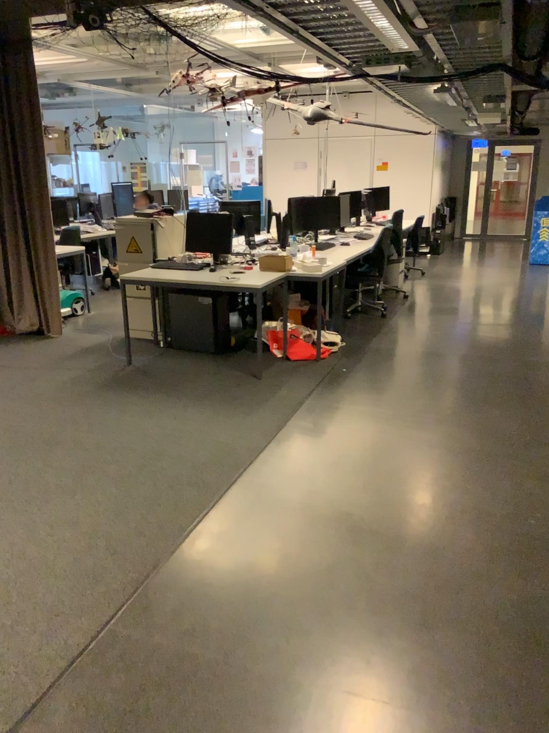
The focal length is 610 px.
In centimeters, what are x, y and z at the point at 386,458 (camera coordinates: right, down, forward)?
(62, 54, 333)

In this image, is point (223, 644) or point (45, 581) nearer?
point (223, 644)

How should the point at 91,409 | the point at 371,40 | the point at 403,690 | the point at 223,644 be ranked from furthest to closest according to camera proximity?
the point at 91,409 > the point at 371,40 > the point at 223,644 > the point at 403,690

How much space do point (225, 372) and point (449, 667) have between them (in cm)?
305

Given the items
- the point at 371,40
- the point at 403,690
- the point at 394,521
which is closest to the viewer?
the point at 403,690

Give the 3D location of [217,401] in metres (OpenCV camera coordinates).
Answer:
(-0.38, 0.29, 4.14)

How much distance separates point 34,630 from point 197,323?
316 centimetres

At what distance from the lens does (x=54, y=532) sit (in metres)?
2.64

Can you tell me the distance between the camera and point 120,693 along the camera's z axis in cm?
184

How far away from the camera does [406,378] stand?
4605 mm

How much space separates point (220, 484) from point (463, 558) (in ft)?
3.97

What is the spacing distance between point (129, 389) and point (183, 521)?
181 centimetres

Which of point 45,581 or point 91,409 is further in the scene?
point 91,409

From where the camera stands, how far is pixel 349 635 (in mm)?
2051

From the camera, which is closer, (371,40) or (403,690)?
(403,690)

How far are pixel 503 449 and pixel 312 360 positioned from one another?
1.89 metres

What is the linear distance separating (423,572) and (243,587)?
70 centimetres

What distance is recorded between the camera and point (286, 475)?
3.16 m

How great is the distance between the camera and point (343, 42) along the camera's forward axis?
3219mm

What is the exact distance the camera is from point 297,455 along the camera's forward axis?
338 cm

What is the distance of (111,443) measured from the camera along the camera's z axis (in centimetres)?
350

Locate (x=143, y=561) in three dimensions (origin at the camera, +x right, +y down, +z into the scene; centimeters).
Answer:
(-52, 81, 245)

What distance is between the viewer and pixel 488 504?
2.84 m
